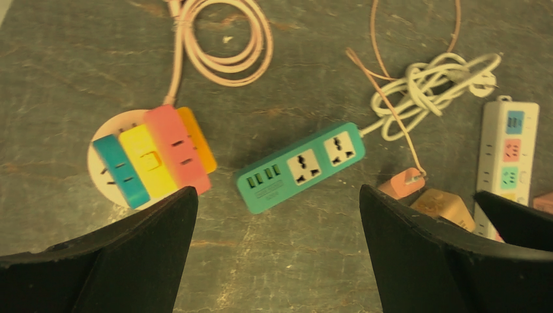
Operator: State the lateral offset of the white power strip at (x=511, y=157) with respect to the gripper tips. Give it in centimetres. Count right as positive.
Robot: 35.2
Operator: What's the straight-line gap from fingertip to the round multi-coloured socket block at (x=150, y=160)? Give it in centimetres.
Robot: 12.6
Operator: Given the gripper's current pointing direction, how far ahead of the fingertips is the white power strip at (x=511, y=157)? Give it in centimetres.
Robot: 18.5
